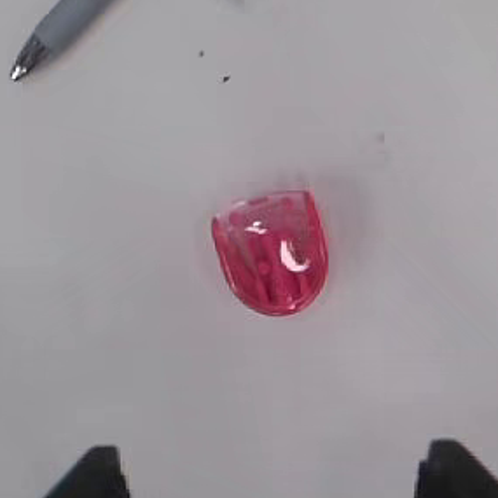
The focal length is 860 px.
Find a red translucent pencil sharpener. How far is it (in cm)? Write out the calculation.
Location: (269, 242)
Opposite edges: (259, 198), (288, 314)
Span in the image = sqrt((288 - 259)**2 + (314 - 198)**2) = 120 px
Actual span ~ 4.0 cm
Distance = focal length * actual span / span in the image = 860 * 4.0 / 120 = 28.7 cm
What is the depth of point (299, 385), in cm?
31.2
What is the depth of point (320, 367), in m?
0.31
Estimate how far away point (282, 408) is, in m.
0.31
